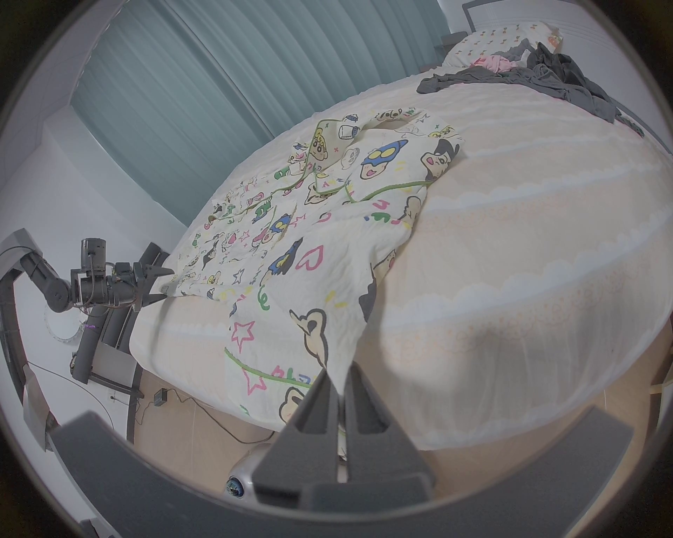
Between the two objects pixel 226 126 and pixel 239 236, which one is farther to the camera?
pixel 226 126

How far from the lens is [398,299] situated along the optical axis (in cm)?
10.6

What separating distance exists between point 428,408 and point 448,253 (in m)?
0.090

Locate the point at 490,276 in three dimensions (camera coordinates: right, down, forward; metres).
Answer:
(0.089, 0.004, 0.085)

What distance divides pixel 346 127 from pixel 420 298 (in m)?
0.269

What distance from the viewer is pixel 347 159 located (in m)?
0.250

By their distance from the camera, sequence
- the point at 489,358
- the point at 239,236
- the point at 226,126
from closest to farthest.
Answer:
the point at 489,358 < the point at 239,236 < the point at 226,126

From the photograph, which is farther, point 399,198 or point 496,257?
point 399,198

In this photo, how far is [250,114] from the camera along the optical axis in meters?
1.096

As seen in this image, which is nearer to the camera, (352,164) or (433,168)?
(433,168)

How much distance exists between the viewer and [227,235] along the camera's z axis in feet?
1.006

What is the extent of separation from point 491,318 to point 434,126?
0.791 feet

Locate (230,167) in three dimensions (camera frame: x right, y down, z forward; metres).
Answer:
(-1.017, -0.982, 1.464)

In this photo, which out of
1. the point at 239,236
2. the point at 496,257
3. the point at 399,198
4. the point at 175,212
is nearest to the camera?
the point at 496,257

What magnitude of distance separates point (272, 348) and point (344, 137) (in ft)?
0.957

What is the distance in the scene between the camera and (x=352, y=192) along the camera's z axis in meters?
0.161

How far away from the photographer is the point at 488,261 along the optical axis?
0.090m

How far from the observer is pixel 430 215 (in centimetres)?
12.9

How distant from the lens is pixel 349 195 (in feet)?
0.535

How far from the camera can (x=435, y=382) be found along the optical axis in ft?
0.239

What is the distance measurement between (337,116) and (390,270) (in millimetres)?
682

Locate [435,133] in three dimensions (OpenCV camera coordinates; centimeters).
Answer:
(12.3, -16.7, 17.4)

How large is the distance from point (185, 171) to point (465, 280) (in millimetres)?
2323
